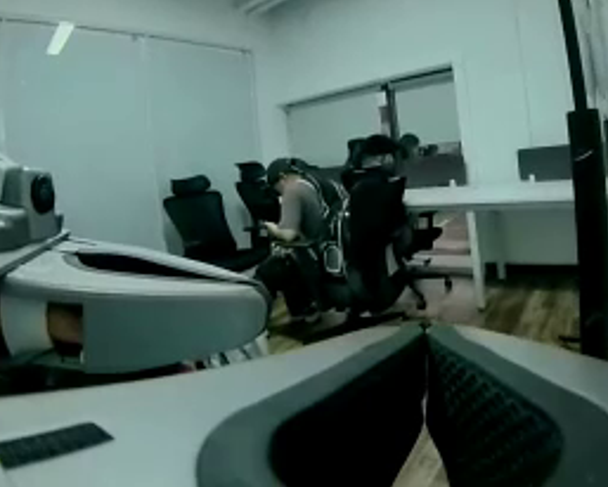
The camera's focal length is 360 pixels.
Q: How far does the point at (450,317) lie from the point of view of this shot?
A: 7.2 ft.
Q: What's the distance to the point at (289,247) from the camera position?
A: 6.1 ft.
Q: Which of the point at (294,313) and the point at (124,218) is at the front, depth-wise?
A: The point at (294,313).
Q: which is nearer, the point at (225,121) or the point at (497,105)
A: The point at (497,105).
Q: In this picture, how far from the camera is the point at (356,225)?
A: 5.6 ft.
Q: Now find how far the point at (497,105) is from the point at (356,225).
A: 5.3 ft.
